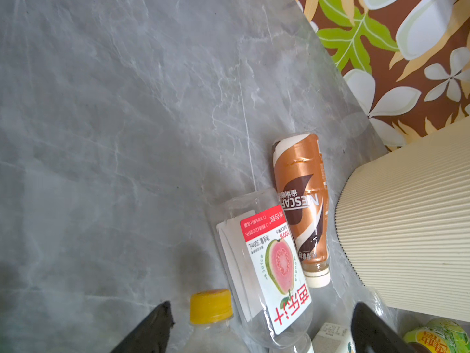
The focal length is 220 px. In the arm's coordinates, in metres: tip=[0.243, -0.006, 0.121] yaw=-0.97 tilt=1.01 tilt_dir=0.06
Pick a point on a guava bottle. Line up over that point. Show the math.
Guava bottle: pixel (270, 267)
Where the gripper would land: (191, 302)
Gap right in the picture ≈ 0.063 m
Gap up in the picture ≈ 0.022 m
Picture right, in the arm's axes = (cos(yaw), sin(yaw)) = (cos(-0.97), sin(-0.97)) = (0.565, -0.825)
Picture up, in the arm's axes = (-sin(yaw), cos(yaw)) = (0.825, 0.565)
Move = gap right * picture right + gap up * picture up = 0.063 * (0.565, -0.825) + 0.022 * (0.825, 0.565) = (0.054, -0.040) m
Target = tip + move = (0.243, -0.006) + (0.054, -0.040) = (0.297, -0.046) m
Distance to move = sqrt(0.054^2 + (-0.040)^2) = 0.067 m
Lined up before moving (within 0.02 m)? 0.067 >= 0.02, so no
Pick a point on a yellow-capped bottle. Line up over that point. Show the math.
Yellow-capped bottle: pixel (212, 306)
Where the gripper would land: (191, 302)
Gap right in the picture ≈ 0.012 m
Gap up in the picture ≈ -0.002 m
Picture right, in the arm's axes = (cos(yaw), sin(yaw)) = (cos(-0.97), sin(-0.97)) = (0.565, -0.825)
Picture up, in the arm's axes = (-sin(yaw), cos(yaw)) = (0.825, 0.565)
Move = gap right * picture right + gap up * picture up = 0.012 * (0.565, -0.825) + (-0.002) * (0.825, 0.565) = (0.005, -0.011) m
Target = tip + move = (0.243, -0.006) + (0.005, -0.011) = (0.248, -0.017) m
Distance to move = sqrt(0.005^2 + (-0.011)^2) = 0.012 m
Lined up before moving (within 0.02 m)? 0.012 < 0.02, so yes
